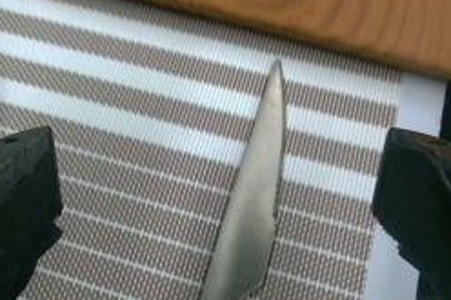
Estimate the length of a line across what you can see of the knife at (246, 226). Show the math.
True size: about 2.1 cm
Opposite edges: (223, 219), (273, 234)
Size in pixels = sqrt((273 - 223)^2 + (234 - 219)^2) = 52 px
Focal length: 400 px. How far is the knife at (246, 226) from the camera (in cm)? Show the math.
Distance from the camera = focal length * true size / size in pixels = 400 * 2.1 / 52 = 16.2 cm
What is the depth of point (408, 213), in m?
0.089
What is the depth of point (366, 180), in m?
0.164
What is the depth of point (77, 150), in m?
0.171
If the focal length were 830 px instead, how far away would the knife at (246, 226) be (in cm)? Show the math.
Distance from the camera = focal length * true size / size in pixels = 830 * 2.1 / 52 = 33.5 cm
